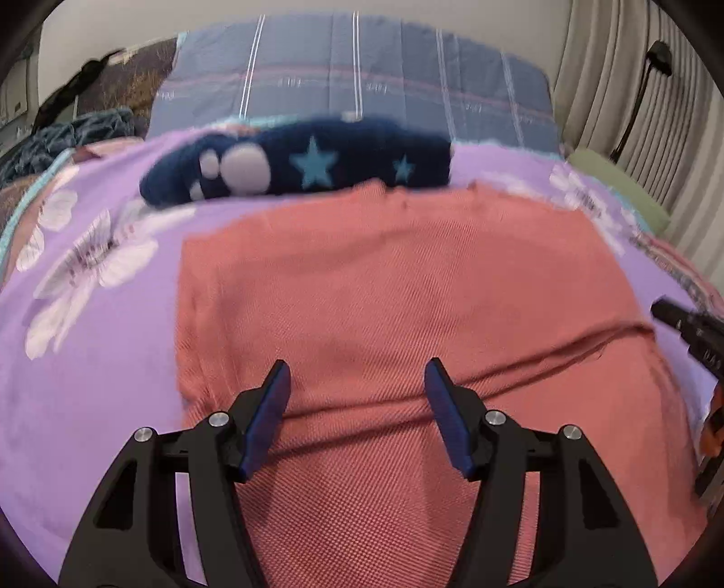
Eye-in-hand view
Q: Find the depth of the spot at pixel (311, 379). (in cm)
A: Approximately 12.1 cm.
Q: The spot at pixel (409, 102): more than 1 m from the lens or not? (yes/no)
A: No.
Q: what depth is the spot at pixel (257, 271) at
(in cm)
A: It's 15.9 cm away.
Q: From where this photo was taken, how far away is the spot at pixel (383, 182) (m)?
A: I'd estimate 0.280 m.
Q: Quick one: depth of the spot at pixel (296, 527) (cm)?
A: 7.7 cm or so.
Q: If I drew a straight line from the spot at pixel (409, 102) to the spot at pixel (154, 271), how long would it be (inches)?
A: Roughly 32.2 in in a straight line.
